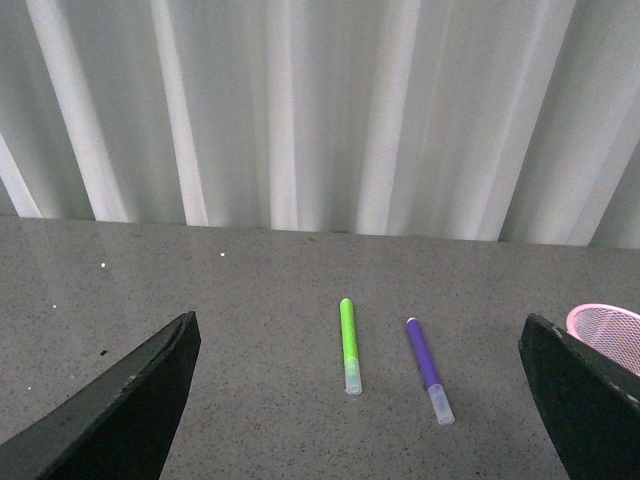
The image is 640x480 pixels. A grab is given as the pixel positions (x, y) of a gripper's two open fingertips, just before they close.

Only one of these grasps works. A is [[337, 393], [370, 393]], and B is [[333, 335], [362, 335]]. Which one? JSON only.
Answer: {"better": "B", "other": "slips"}

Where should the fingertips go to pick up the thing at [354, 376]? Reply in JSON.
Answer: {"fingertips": [[328, 335], [367, 337]]}

